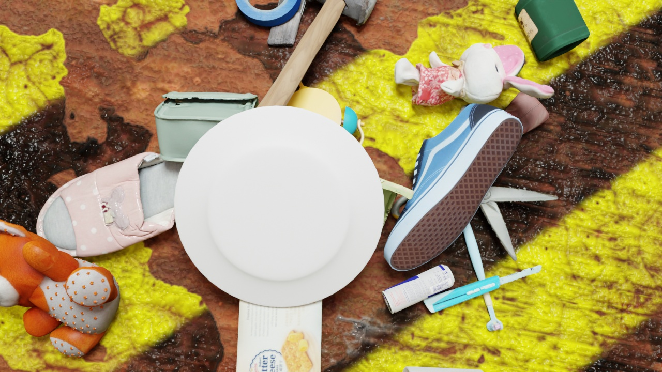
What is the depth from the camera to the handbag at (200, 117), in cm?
61.4
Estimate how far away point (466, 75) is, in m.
0.605
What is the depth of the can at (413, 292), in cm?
63.5
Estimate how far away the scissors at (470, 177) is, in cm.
65.2
